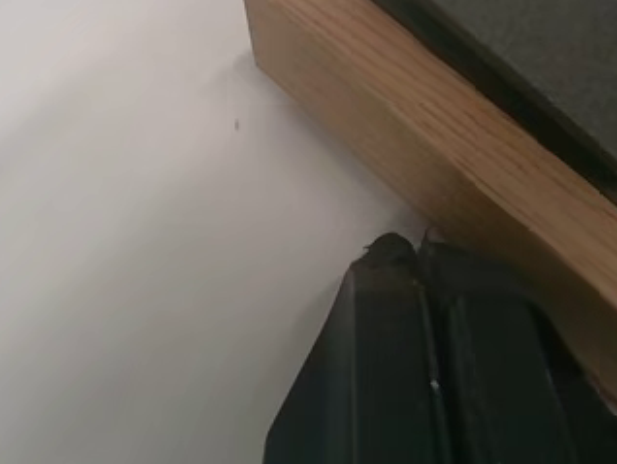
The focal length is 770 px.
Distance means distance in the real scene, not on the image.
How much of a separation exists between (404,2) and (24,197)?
2.32 inches

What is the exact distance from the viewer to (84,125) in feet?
0.368

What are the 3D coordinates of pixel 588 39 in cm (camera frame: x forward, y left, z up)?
(8.5, -3.2, 2.2)

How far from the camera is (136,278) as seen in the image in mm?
103

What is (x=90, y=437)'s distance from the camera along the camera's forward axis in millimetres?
96

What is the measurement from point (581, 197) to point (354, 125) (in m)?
0.031

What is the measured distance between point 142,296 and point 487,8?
0.057 m

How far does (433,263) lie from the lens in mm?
78

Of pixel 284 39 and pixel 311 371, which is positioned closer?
pixel 311 371

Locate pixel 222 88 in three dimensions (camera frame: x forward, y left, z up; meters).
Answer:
(0.111, 0.013, 0.021)

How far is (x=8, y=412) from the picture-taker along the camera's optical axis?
0.098 metres

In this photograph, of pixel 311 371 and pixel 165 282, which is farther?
pixel 165 282

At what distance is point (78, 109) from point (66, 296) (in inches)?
1.12

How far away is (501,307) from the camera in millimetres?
68

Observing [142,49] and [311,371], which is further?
[142,49]

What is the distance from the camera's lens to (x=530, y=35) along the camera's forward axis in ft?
0.280

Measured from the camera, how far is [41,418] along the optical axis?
3.82 inches

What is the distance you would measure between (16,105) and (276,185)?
0.138 ft

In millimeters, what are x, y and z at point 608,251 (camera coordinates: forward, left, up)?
(80, -32, -2)

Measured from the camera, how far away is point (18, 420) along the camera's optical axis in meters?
0.097

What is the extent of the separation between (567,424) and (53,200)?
7.6 cm
